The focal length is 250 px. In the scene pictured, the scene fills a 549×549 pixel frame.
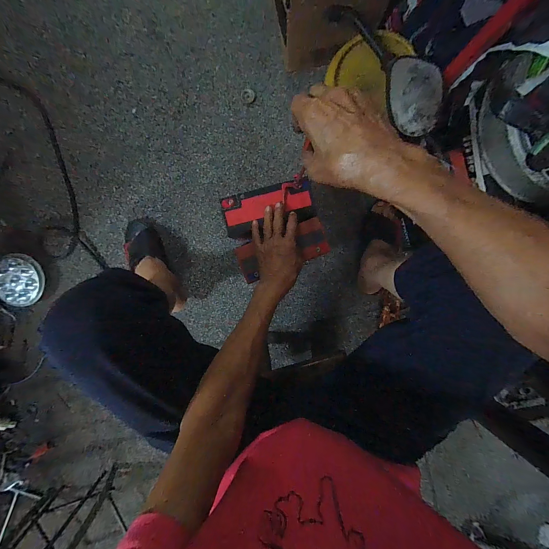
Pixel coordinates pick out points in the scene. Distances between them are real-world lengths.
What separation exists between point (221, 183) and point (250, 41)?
0.348 meters

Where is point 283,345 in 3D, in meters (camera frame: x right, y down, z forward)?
(0.024, 0.192, 0.666)

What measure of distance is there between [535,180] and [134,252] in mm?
772

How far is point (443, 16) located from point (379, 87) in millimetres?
111

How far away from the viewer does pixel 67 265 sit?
650mm

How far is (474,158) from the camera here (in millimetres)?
457

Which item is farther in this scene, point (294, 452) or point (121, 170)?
point (121, 170)

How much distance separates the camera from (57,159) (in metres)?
0.633

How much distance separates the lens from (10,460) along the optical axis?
2.196 ft

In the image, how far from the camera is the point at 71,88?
0.612m

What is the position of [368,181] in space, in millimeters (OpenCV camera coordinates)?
(77, -76, 201)

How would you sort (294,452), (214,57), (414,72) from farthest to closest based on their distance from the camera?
(214,57) > (414,72) > (294,452)

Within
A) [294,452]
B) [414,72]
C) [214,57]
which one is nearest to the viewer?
[294,452]

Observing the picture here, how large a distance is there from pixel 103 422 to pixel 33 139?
2.585 ft

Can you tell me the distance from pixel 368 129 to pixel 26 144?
34.21 inches

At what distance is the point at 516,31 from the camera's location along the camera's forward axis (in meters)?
0.314

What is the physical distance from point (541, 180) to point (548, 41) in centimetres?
16.5

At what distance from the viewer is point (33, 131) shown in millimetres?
629

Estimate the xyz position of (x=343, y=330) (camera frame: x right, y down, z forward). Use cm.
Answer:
(17.9, 14.5, 64.4)

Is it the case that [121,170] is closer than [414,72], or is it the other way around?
[414,72]

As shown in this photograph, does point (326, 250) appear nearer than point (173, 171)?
Yes

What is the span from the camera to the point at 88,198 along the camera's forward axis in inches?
25.39

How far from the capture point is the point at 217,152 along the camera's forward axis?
2.084 feet
